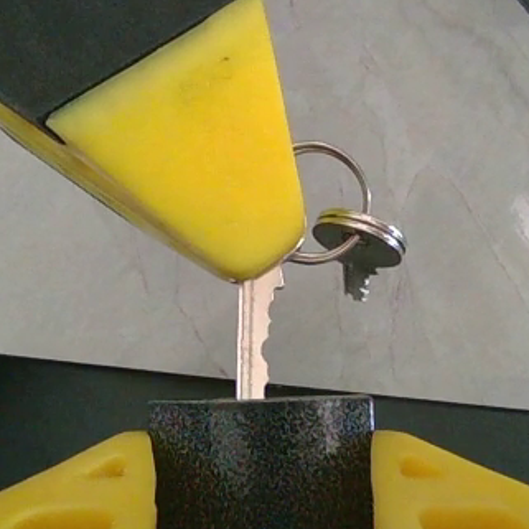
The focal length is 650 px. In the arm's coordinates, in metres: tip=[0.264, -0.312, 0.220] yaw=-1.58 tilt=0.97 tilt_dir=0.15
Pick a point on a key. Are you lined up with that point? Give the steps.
Key: pixel (256, 335)
Spot straight below the gripper: (266, 474)
Offset right in the picture ≈ 0.000 m
Offset up in the picture ≈ 0.019 m
Picture right, in the arm's axes = (cos(yaw), sin(yaw)) = (cos(-1.58), sin(-1.58)) = (-0.009, -1.000)
Picture up, in the arm's axes = (-sin(yaw), cos(yaw)) = (1.000, -0.009)
Move = offset right × picture right + offset up × picture up = 0.000 × (-0.009, -1.000) + 0.019 × (1.000, -0.009) = (0.019, 0.000) m
Goal = tip + move = (0.264, -0.312) + (0.019, 0.000) = (0.283, -0.312) m
Length of the move = √(0.019² + 0.000²) = 0.019 m
Lined up (within 0.02 m)? 0.019 < 0.02, so yes
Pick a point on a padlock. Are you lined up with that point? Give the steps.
Padlock: pixel (262, 508)
Spot straight below the gripper: (266, 474)
Offset right in the picture ≈ 0.001 m
Offset up in the picture ≈ -0.005 m
Picture right, in the arm's axes = (cos(yaw), sin(yaw)) = (cos(-1.58), sin(-1.58)) = (-0.009, -1.000)
Picture up, in the arm's axes = (-sin(yaw), cos(yaw)) = (1.000, -0.009)
Move = offset right × picture right + offset up × picture up = 0.001 × (-0.009, -1.000) + (-0.005) × (1.000, -0.009) = (-0.005, -0.001) m
Goal = tip + move = (0.264, -0.312) + (-0.005, -0.001) = (0.259, -0.313) m
Length of the move = √((-0.005)² + (-0.001)²) = 0.005 m
Lined up (within 0.02 m)? 0.005 < 0.02, so yes
